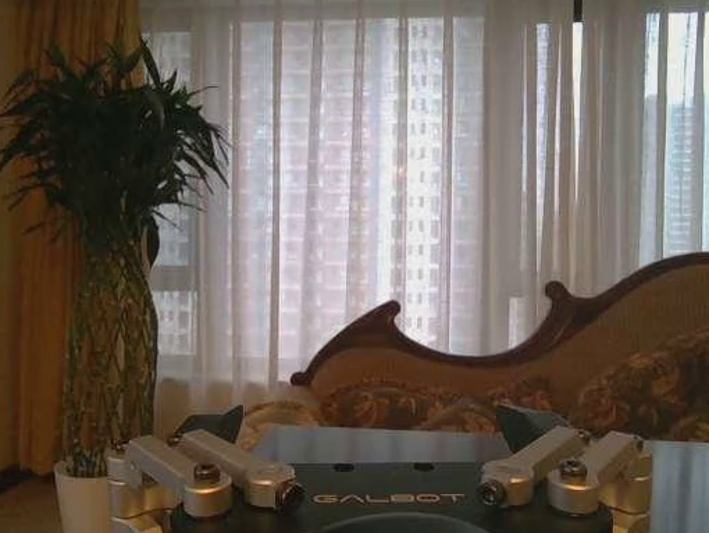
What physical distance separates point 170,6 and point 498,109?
1.607 meters

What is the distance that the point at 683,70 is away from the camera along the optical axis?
2.481 m

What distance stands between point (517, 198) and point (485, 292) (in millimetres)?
447

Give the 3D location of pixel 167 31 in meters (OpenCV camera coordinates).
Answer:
(-0.887, -1.112, 2.605)

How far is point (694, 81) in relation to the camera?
2475mm

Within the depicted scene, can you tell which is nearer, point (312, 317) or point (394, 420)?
point (394, 420)

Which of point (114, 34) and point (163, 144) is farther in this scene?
point (114, 34)

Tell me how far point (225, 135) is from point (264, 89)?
28.1 centimetres

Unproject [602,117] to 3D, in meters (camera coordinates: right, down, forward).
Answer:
(1.110, -0.666, 2.495)

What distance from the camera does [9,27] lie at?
2.413 m

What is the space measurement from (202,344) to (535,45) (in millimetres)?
2044

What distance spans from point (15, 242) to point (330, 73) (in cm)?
163.8

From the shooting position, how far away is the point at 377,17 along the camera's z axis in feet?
8.312

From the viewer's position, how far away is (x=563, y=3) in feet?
8.201

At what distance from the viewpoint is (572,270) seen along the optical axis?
246.7 centimetres

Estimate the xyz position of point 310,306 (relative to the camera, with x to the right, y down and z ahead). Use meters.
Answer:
(-0.204, 0.187, 2.518)

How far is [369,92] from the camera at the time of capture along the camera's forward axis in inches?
99.54

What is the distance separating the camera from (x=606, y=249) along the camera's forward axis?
247.0cm

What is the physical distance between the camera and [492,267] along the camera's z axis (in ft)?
8.123

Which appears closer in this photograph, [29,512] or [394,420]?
[394,420]

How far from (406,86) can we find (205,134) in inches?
39.01
